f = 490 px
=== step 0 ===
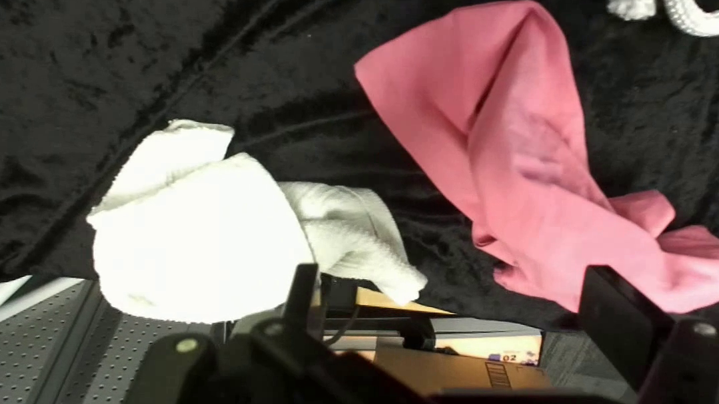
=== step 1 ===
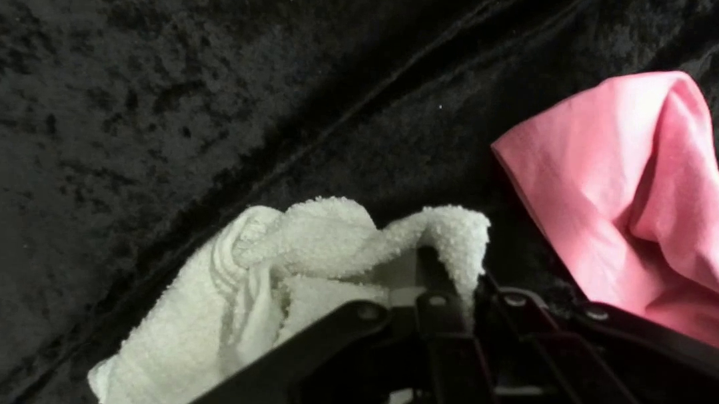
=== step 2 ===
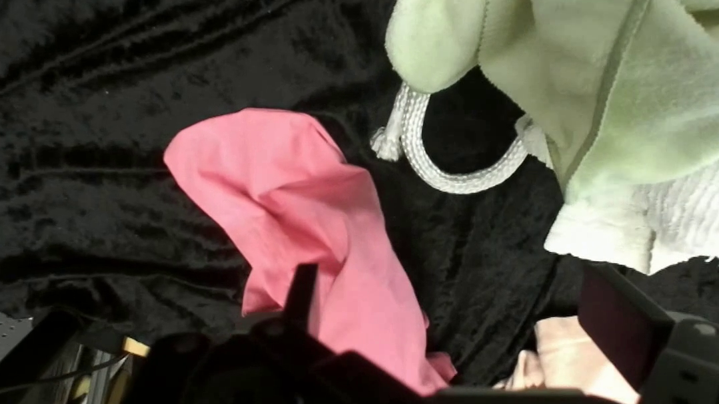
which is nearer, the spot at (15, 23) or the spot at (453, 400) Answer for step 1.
spot at (453, 400)
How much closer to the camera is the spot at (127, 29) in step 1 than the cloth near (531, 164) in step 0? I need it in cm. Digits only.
10.4
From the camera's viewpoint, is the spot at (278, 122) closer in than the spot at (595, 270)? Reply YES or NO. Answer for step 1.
YES.
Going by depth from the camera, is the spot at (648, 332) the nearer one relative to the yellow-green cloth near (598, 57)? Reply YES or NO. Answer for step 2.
YES.
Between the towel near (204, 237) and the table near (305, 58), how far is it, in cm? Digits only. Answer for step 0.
13.0
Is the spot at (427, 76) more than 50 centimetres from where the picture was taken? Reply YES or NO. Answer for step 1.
NO.
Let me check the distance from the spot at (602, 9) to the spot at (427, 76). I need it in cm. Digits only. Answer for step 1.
10.3
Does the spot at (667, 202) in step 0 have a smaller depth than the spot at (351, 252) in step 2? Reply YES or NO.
NO.
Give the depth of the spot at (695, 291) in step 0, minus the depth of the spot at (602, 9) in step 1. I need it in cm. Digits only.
7.5
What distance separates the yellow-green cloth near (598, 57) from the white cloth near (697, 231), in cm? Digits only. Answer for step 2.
15.9
